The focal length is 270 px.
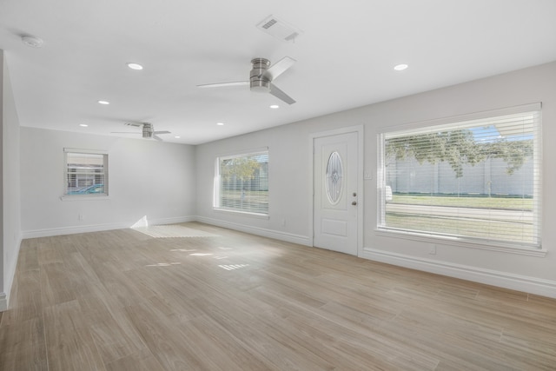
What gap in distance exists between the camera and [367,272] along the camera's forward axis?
3.71m

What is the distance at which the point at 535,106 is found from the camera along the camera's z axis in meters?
2.94

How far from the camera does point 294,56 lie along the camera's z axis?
107 inches

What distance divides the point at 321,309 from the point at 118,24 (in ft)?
10.1

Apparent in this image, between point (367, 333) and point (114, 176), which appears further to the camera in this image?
point (114, 176)

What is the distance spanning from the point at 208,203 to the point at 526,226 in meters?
7.12

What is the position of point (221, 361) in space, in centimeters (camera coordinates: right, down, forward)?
(-40, 123, 186)

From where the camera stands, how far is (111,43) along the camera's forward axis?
7.98ft

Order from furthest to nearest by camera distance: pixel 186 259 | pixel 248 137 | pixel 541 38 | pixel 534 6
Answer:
pixel 248 137 → pixel 186 259 → pixel 541 38 → pixel 534 6

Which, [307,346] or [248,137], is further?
[248,137]

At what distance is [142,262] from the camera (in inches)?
164

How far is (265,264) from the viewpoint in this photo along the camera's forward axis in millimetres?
4059

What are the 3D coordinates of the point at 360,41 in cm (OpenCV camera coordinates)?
(74, -130, 241)

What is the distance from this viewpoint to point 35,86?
346cm

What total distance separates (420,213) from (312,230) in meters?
2.02

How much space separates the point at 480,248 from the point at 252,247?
3564mm

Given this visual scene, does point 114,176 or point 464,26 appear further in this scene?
point 114,176

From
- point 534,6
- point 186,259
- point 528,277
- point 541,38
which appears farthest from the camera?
point 186,259

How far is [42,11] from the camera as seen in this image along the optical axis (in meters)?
1.98

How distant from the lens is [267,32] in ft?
7.25

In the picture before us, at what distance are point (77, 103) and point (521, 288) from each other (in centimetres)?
652

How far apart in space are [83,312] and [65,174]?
17.0ft

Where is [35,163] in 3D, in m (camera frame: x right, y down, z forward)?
(-5.41, -0.48, 5.93)
